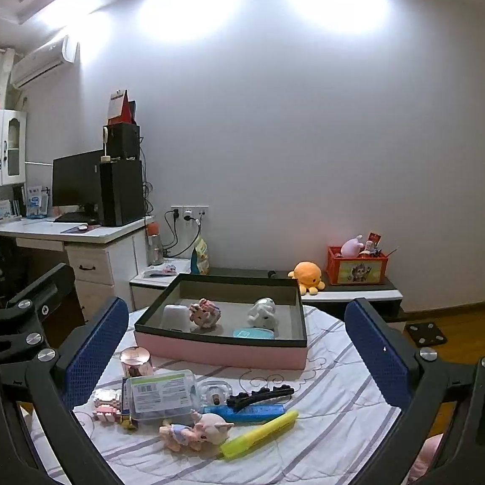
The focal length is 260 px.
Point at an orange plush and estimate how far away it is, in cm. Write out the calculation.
Pixel: (307, 275)
Edges: (297, 263), (318, 292)
Size in the image = sqrt((318 - 297)^2 + (292 - 263)^2) = 36 px
Real size: about 18.1 cm
Distance = focal length * real size / size in the image = 260 * 18.1 / 36 = 130.7 cm
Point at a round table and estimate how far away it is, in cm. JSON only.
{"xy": [329, 422], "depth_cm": 23.6}
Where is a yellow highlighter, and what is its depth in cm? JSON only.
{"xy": [259, 435], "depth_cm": 21.7}
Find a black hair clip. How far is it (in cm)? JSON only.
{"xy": [259, 396], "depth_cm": 28.0}
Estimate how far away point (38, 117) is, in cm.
166.7
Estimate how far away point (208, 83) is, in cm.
139.8
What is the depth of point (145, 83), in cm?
145.6
